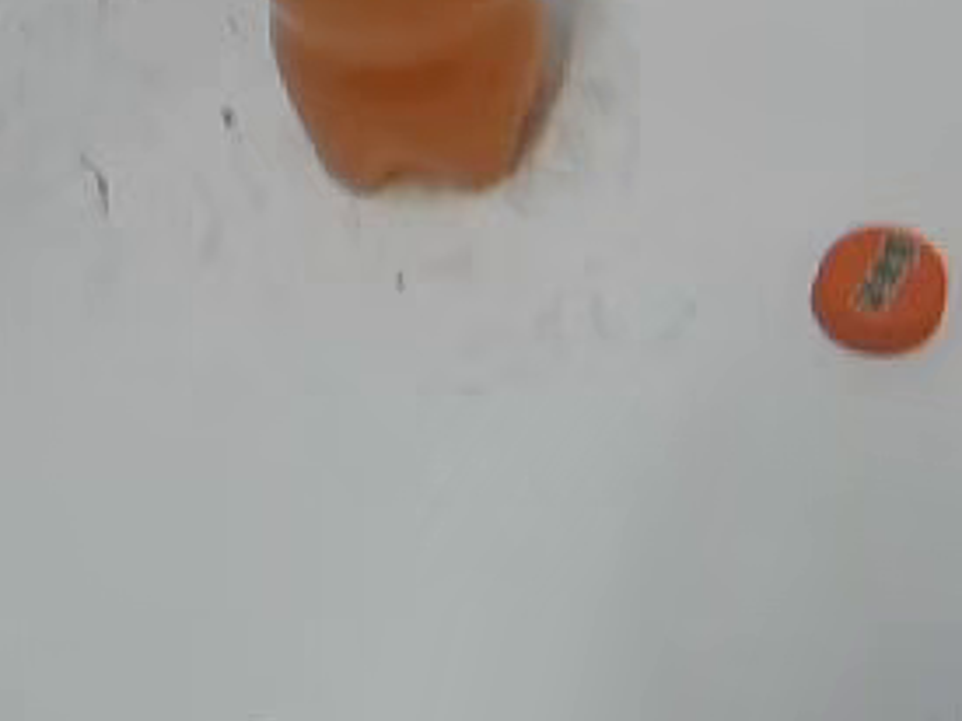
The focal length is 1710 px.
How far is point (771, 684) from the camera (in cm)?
33.8
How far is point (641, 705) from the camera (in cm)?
33.6
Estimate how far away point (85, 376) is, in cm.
36.8
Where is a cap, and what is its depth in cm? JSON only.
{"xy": [876, 288], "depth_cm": 36.8}
